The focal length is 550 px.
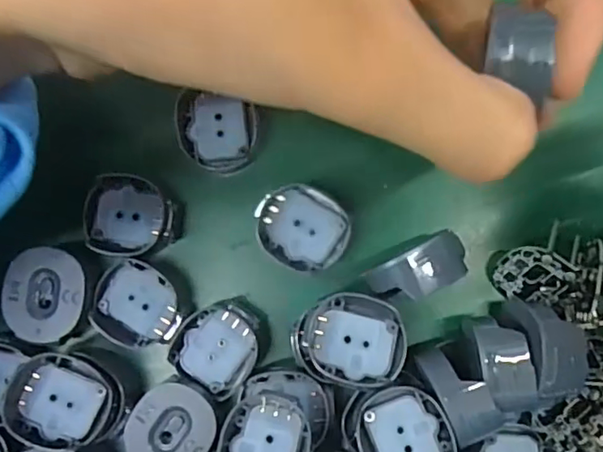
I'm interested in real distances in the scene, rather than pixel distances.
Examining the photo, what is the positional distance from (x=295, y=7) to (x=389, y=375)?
0.354 feet

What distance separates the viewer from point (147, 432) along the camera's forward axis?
0.531 ft

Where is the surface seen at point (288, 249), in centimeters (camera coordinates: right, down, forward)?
(-0.4, 0.7, 17.0)

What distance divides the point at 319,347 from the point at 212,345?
0.113ft

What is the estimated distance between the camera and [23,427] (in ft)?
0.511

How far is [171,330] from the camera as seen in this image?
167mm

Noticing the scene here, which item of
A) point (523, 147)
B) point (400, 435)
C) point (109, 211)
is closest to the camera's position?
point (523, 147)

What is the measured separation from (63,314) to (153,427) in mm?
43

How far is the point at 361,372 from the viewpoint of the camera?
0.506 feet

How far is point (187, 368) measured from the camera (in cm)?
16.9

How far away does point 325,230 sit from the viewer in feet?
0.552

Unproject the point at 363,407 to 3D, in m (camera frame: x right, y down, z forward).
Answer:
(0.017, 0.051, 0.155)

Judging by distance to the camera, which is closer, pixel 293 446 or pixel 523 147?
pixel 523 147

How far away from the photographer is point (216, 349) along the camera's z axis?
0.558 feet

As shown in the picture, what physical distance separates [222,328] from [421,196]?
79 millimetres

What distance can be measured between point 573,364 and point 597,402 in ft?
0.049

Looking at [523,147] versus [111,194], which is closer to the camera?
[523,147]

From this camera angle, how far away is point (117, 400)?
162 millimetres

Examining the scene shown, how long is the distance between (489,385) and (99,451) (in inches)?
4.49

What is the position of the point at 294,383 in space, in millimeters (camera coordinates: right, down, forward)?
(-2, 48, 168)

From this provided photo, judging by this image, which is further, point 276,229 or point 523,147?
point 276,229

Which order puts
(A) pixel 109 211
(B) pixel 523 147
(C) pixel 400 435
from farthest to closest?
(A) pixel 109 211
(C) pixel 400 435
(B) pixel 523 147

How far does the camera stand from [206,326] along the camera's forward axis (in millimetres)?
170
